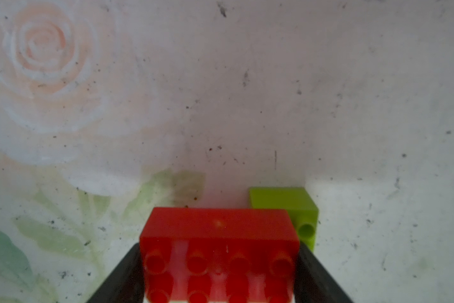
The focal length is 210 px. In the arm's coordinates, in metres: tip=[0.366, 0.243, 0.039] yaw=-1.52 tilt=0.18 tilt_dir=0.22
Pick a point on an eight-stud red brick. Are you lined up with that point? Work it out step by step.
Eight-stud red brick: pixel (218, 228)
Spot straight below the gripper: (220, 251)
Error right in the image ≈ 0.000 m
Error up in the image ≈ 0.016 m
Image right, in the arm's axes = (cos(yaw), sin(yaw)) = (cos(-1.52), sin(-1.52)) = (0.051, -0.999)
Image up, in the arm's axes = (-sin(yaw), cos(yaw)) = (0.999, 0.051)
Move = error right × image right + error up × image up = 0.000 × (0.051, -0.999) + 0.016 × (0.999, 0.051) = (0.016, 0.001) m
Goal = tip + move = (0.366, 0.243) + (0.016, 0.001) = (0.382, 0.244) m
Length of the move = √(0.016² + 0.001²) = 0.016 m
Lined up (within 0.02 m)? 0.016 < 0.02, so yes
